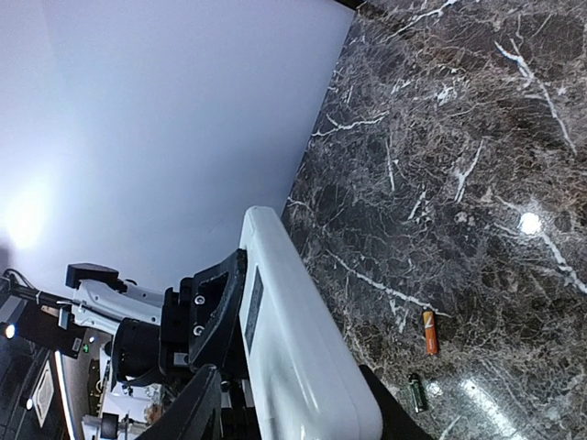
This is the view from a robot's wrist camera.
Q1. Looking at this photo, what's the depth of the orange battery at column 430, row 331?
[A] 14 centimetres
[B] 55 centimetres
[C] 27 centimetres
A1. C

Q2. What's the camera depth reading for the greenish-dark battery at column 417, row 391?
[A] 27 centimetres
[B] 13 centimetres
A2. A

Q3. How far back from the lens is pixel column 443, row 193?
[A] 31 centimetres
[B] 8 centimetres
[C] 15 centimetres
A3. A

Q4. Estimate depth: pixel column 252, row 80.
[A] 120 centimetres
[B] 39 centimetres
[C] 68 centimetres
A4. C

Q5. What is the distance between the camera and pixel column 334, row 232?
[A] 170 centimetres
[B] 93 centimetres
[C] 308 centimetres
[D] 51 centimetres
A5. D

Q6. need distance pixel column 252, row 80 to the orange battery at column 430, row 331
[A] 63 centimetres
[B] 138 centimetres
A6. A

